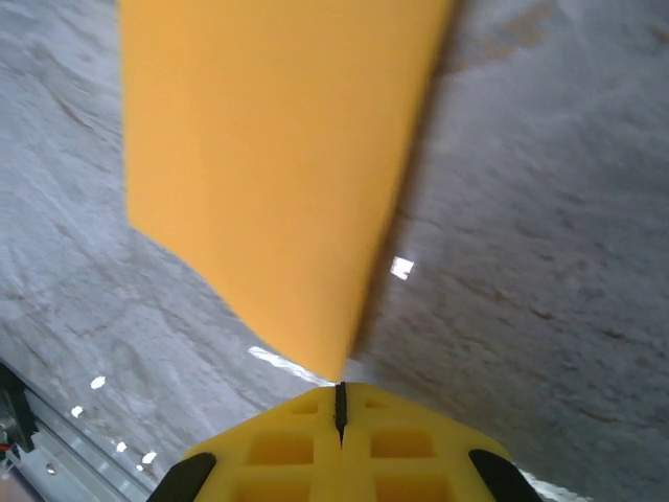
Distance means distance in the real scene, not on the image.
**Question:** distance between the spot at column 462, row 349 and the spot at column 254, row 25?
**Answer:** 7.9 cm.

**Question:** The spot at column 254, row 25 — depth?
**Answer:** 8.3 cm.

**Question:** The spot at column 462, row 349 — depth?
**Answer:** 8.3 cm.

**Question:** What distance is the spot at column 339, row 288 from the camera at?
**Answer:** 9.2 cm.

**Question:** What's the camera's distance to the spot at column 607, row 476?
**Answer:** 7.5 cm.

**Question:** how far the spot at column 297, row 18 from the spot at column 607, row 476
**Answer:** 10.3 cm.

